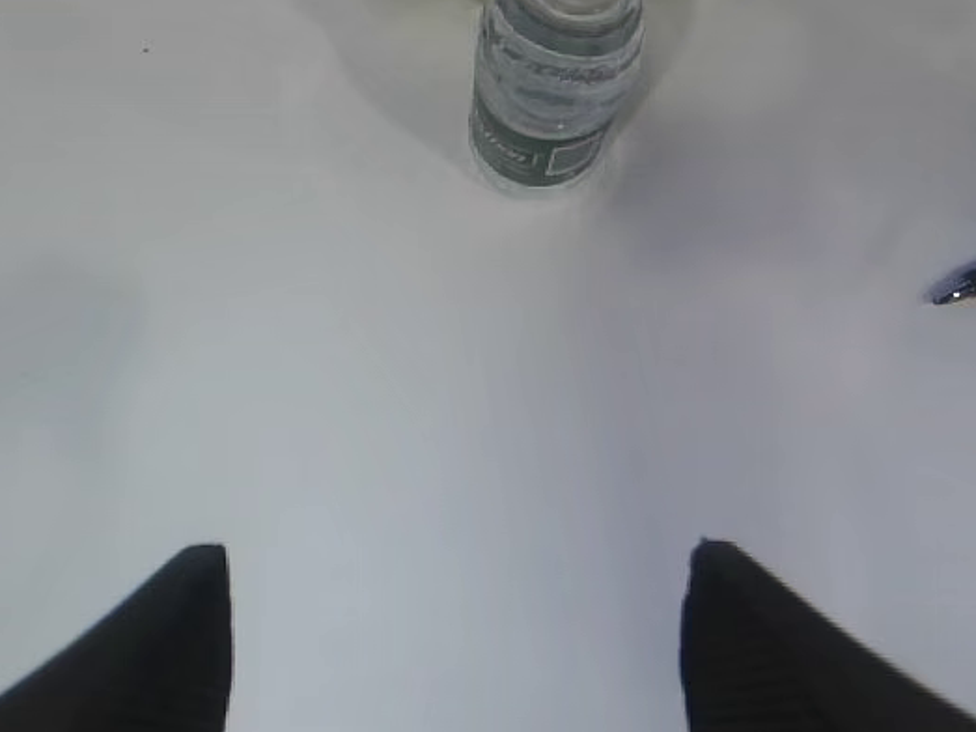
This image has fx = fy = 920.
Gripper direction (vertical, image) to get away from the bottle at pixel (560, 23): down.
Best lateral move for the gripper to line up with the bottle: right.
